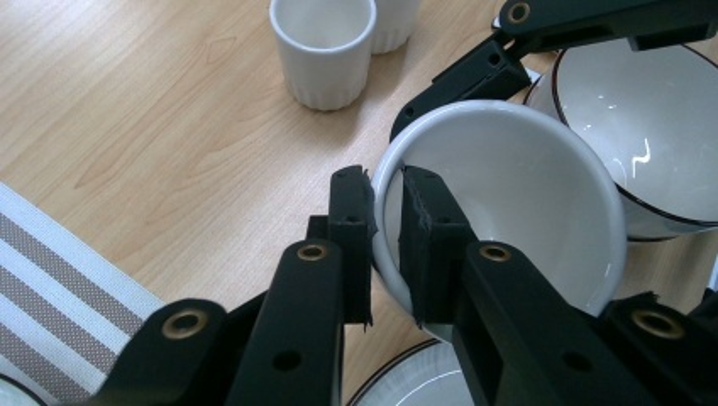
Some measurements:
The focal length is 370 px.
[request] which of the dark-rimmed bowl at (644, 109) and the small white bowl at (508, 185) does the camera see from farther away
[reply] The dark-rimmed bowl.
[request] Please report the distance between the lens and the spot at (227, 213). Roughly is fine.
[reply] About 24 centimeters.
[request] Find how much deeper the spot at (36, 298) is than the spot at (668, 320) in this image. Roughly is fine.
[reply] About 16 centimeters.
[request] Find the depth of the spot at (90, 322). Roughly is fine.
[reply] About 22 centimeters.
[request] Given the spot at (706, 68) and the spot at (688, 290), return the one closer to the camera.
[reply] The spot at (706, 68).
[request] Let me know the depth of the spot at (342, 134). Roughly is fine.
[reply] About 26 centimeters.
